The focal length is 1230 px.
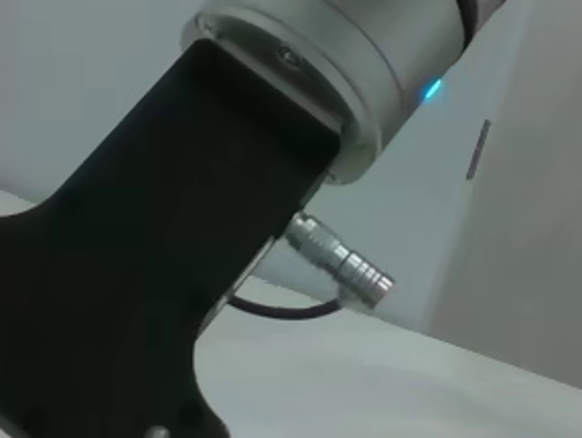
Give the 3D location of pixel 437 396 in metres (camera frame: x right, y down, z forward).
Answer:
(0.084, 0.103, 0.716)

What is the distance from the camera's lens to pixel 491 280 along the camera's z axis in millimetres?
1760

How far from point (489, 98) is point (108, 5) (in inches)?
10.91

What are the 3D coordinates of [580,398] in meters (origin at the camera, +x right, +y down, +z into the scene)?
(0.189, 0.117, 0.811)

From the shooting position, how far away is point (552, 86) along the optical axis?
1.71 metres

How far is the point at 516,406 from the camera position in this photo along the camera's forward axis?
29.34 inches

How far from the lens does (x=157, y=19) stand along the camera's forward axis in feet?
2.87

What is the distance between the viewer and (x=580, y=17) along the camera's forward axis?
1694mm

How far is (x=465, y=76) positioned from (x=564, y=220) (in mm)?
965

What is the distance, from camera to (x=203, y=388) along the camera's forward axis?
610mm

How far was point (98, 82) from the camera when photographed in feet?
2.92

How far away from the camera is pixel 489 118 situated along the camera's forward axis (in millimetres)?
852

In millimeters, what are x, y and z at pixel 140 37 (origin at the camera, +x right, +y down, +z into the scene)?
(-107, -130, 879)

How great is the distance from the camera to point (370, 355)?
75.7cm
